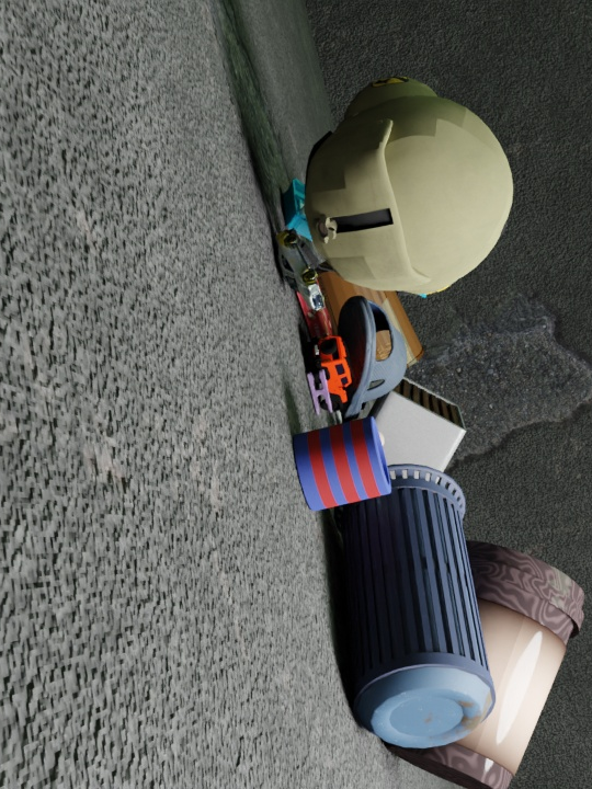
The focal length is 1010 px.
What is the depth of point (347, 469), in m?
0.93
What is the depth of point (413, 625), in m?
0.91
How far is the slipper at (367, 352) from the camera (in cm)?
127.9
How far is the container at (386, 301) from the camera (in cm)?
145.2
